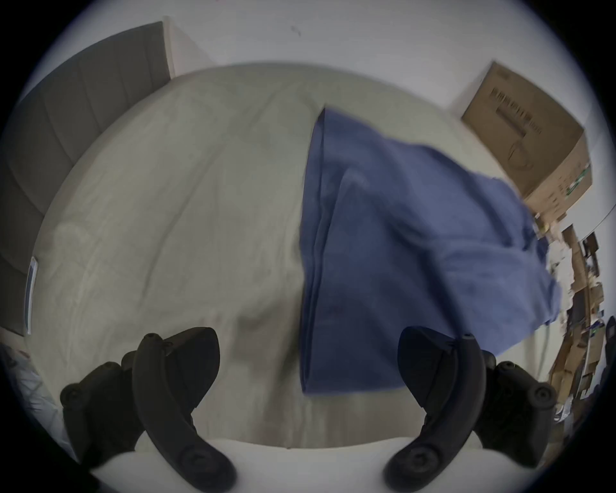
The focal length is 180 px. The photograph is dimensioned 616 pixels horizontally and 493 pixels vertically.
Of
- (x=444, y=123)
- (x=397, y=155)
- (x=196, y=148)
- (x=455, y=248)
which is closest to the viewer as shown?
(x=455, y=248)

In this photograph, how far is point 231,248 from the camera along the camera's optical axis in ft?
0.42

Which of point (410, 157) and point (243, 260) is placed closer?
point (243, 260)

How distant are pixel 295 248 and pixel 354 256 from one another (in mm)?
46

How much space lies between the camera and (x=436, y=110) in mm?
482

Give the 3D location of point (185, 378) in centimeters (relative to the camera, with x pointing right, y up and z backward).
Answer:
(-4.8, -5.2, -4.9)

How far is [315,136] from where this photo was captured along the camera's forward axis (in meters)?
0.20

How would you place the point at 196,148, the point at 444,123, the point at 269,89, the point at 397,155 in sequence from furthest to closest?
the point at 444,123, the point at 269,89, the point at 397,155, the point at 196,148

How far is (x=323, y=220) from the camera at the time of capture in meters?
0.15

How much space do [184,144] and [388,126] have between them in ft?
1.07

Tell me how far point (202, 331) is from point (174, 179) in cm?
16.6

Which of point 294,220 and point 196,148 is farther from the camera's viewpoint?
point 196,148

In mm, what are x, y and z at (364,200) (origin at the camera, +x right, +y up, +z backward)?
(53, 44, -163)

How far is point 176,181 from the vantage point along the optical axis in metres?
0.15

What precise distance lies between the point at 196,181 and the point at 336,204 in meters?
0.14

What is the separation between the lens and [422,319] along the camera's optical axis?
0.13 m

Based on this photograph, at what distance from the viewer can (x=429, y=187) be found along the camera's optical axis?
0.644ft

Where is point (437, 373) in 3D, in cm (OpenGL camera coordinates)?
(5.2, -5.1, -5.0)

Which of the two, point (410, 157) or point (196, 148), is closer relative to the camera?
point (196, 148)

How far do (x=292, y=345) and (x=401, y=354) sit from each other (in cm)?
6.7

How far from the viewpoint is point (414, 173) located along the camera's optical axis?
199mm

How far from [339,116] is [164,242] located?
10.82 inches

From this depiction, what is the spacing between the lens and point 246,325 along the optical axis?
107mm
